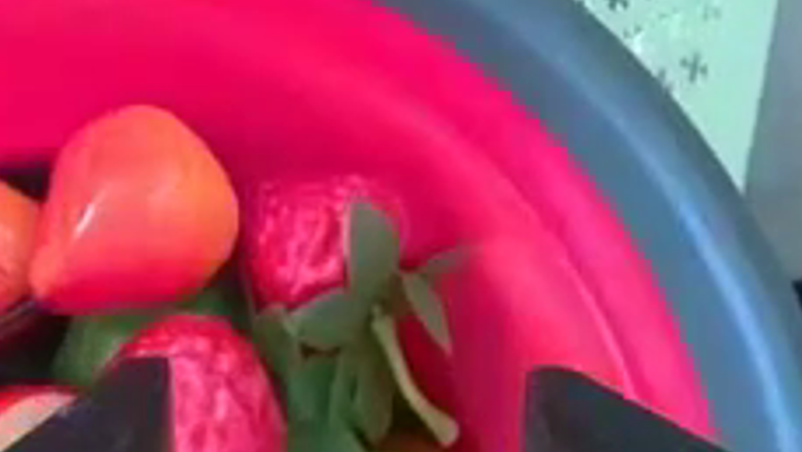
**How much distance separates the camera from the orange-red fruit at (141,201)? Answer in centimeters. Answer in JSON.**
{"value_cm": 17.4}

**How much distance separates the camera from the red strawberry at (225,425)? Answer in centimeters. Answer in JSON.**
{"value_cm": 16.5}

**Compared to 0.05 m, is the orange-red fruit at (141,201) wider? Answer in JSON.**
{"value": false}

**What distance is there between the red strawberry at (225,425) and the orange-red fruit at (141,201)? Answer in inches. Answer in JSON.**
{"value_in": 1.4}

